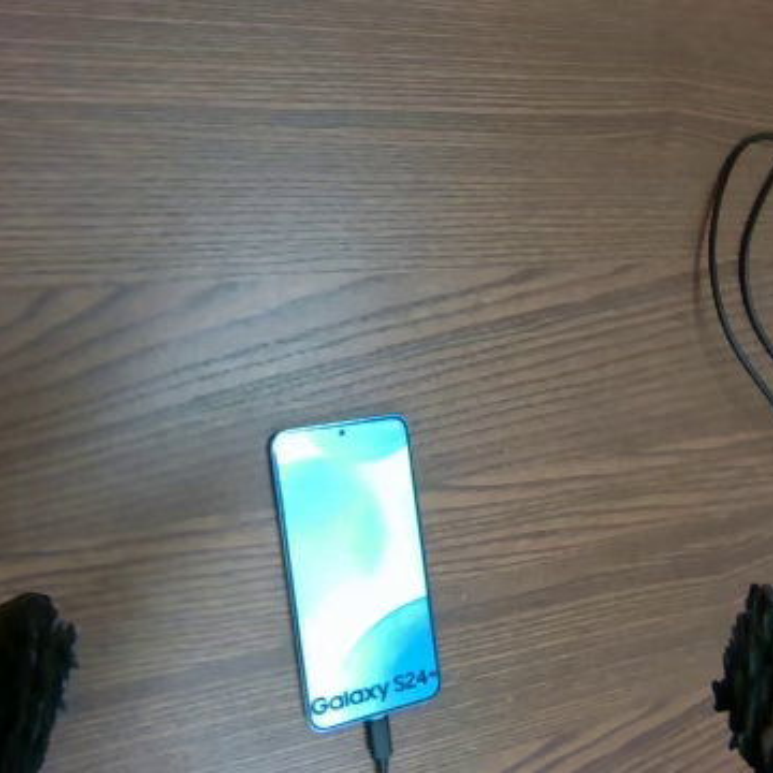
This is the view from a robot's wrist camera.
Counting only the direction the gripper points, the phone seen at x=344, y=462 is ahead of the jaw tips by 24cm.
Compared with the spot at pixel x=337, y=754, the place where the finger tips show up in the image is higher.
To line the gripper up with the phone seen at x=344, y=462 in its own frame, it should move 3cm left and 13cm down.
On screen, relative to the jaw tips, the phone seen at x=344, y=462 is higher.
